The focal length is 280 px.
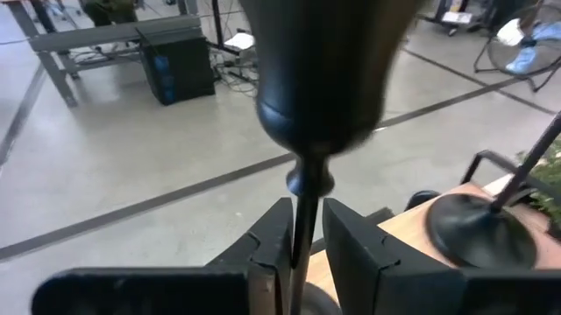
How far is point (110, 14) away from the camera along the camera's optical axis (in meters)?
2.246

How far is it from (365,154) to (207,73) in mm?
1398

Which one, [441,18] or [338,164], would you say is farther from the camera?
[441,18]

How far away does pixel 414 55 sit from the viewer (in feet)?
9.860

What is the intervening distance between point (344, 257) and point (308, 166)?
1.09 inches

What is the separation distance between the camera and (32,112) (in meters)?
2.244

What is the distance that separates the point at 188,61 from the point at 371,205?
5.524 feet

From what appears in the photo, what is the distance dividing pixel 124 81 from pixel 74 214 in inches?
62.72

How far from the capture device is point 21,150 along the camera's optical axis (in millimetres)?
1875

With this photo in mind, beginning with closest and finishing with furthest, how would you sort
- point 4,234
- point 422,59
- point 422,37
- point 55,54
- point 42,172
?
point 4,234, point 42,172, point 55,54, point 422,59, point 422,37

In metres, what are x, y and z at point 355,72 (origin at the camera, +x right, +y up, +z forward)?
(0.016, 0.020, 0.064)

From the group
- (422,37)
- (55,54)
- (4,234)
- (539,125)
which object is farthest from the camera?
(422,37)

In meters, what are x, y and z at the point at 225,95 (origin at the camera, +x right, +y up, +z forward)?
(-0.484, 0.545, 2.401)

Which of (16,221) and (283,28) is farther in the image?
(16,221)

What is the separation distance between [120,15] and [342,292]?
112.64 inches

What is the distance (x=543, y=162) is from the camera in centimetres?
26.1

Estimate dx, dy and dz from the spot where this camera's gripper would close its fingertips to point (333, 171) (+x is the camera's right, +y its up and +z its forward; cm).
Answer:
(29.0, -5.1, 157.8)

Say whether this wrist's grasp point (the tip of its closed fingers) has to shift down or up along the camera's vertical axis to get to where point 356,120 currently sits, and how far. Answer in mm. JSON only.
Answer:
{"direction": "up", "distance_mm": 29}

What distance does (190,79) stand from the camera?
2256mm

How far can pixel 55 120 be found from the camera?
84.78 inches

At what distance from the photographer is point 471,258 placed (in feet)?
0.571

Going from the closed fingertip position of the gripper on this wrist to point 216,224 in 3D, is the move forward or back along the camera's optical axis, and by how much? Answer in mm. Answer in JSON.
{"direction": "forward", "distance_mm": 1298}

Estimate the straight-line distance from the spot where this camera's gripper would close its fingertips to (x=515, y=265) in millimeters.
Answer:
148

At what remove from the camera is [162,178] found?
1.667m

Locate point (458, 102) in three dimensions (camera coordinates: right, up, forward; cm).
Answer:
(140.4, 46.1, 225.8)

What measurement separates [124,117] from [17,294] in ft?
4.447
